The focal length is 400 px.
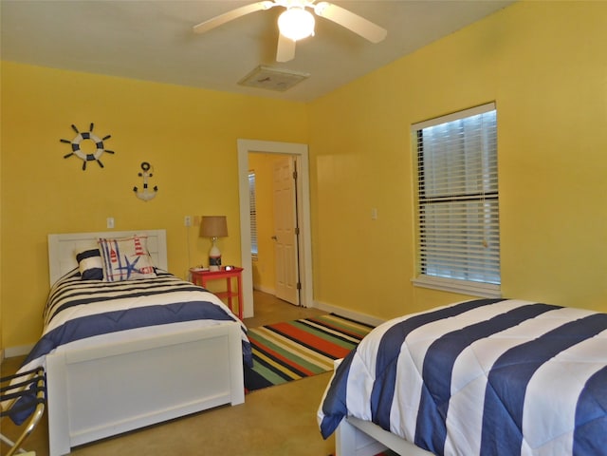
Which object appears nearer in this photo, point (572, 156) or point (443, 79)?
point (572, 156)

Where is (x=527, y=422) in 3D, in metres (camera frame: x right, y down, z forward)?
(0.68, 0.59, 1.20)

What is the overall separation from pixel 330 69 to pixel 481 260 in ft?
7.75

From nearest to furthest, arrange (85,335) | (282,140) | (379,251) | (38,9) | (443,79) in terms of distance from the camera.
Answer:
(85,335) < (38,9) < (443,79) < (379,251) < (282,140)

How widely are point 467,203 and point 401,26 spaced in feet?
5.00

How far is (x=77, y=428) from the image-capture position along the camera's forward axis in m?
2.16

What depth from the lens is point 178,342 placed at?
2.41 m

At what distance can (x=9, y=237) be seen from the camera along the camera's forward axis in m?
3.59

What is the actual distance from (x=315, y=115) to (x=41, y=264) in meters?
3.46

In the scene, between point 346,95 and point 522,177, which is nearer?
point 522,177

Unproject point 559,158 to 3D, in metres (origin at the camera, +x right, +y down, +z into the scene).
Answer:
(1.71, -0.47, 2.64)

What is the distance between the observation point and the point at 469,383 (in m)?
1.37

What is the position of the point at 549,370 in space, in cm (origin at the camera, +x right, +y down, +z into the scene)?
(79, 46, 127)

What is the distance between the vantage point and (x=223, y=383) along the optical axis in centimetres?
257

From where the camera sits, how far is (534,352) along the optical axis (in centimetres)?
141

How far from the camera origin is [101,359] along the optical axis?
221 centimetres

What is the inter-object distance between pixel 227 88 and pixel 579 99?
11.2 feet

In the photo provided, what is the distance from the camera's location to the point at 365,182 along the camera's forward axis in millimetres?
4301

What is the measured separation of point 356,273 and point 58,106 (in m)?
3.46

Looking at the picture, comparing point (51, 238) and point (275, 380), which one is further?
point (51, 238)

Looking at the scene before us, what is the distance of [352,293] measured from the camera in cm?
455

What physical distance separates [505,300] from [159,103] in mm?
3821

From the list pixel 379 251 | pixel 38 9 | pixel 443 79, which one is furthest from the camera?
pixel 379 251
